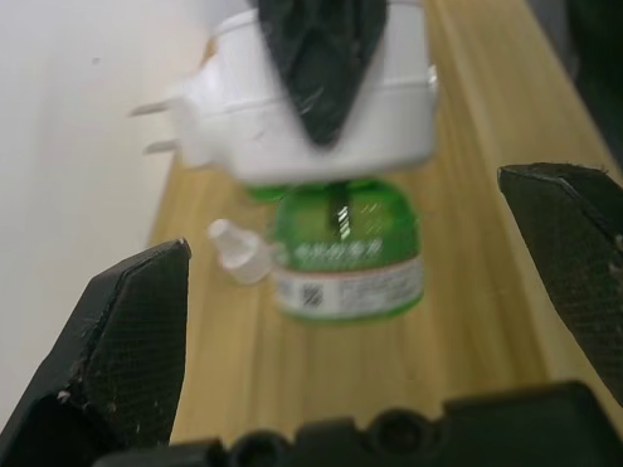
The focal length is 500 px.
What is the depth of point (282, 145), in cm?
10.7
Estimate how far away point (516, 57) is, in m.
0.294
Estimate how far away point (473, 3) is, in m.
0.360
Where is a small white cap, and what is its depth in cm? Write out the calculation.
Position in the image: (246, 258)
Edges: (213, 223), (265, 276)
Size in pixels = √((265 - 213)² + (276 - 223)²) = 74 px
Actual size ≈ 4.6 cm
Depth = focal length · actual size / size in pixels = 500 · 4.6 / 74 = 31.1 cm
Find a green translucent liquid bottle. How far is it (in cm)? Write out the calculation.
Position in the image: (349, 264)
Edges: (275, 258), (419, 244)
Size in pixels = √((419 - 275)² + (258 - 244)²) = 145 px
Actual size ≈ 3.5 cm
Depth = focal length · actual size / size in pixels = 500 · 3.5 / 145 = 12.1 cm
